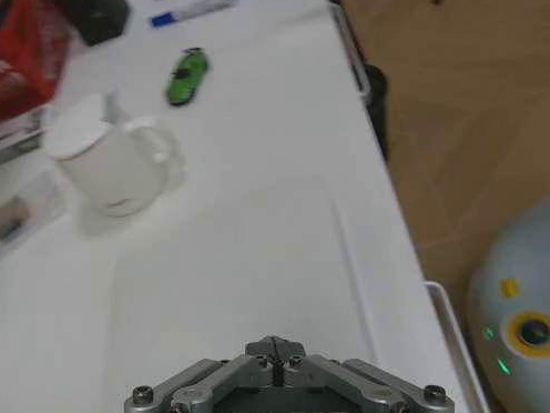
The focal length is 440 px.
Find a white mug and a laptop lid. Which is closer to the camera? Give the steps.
White mug: at (110, 165), depth ≈ 41.0 cm
Laptop lid: at (228, 276), depth ≈ 37.2 cm
Comparison: 37.2 < 41.0
Closer to the camera: laptop lid
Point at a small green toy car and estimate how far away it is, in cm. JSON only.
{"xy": [184, 72], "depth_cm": 53.9}
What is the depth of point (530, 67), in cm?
138.1
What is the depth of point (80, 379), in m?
0.38
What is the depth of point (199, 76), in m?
0.53
